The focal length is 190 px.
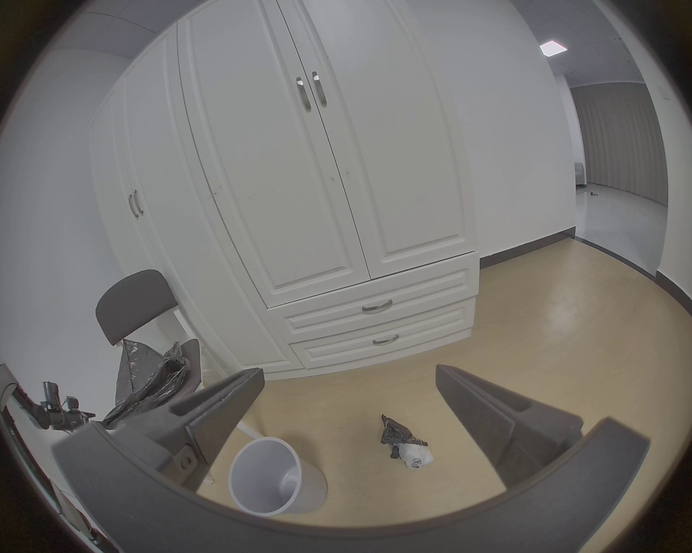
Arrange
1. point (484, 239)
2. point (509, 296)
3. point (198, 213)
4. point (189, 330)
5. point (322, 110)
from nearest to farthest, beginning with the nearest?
point (322, 110), point (198, 213), point (189, 330), point (509, 296), point (484, 239)

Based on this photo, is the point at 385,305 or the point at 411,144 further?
the point at 385,305

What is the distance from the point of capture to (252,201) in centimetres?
50.9

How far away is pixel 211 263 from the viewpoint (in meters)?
0.59

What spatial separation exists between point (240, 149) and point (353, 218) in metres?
0.40

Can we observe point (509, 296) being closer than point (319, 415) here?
No

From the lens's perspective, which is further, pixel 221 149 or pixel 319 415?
pixel 319 415

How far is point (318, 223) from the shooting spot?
0.54m

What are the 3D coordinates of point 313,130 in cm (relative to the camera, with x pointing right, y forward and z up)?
(-8.9, 42.7, 40.2)

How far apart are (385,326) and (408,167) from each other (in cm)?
55.9

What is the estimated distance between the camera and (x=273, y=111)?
395mm

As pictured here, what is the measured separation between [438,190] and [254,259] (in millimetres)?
625

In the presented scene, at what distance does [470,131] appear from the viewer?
32.19 inches

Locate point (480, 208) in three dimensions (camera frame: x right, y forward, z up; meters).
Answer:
(0.875, 1.019, 0.445)

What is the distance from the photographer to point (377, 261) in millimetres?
597

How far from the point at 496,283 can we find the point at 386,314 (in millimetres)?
895

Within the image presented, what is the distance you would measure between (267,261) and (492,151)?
142.6cm

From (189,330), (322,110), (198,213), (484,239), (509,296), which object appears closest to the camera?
(322,110)

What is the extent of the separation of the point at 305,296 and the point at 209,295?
1.332ft

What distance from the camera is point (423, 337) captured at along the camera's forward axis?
2.439 feet

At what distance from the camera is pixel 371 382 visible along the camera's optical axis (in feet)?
2.46

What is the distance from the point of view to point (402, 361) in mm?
798

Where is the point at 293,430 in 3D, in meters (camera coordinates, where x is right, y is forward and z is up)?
(-0.219, 0.623, -0.633)
